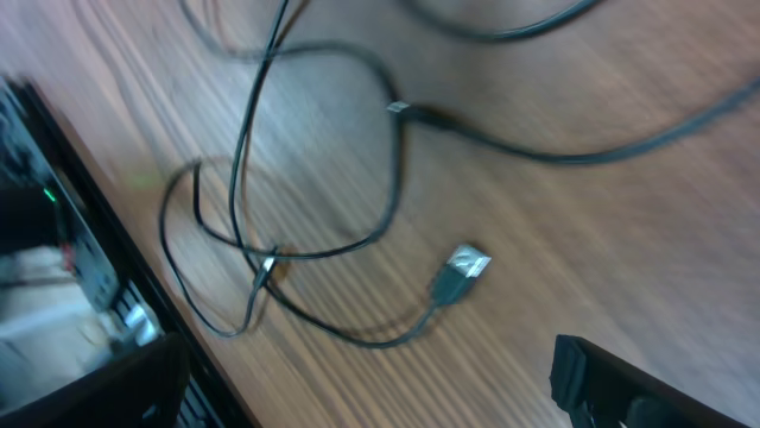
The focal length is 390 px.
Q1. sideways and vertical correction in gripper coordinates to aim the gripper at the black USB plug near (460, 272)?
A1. 1.6 in to the right, then 1.2 in down.

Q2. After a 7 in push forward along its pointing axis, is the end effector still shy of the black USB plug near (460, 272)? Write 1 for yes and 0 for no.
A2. 0

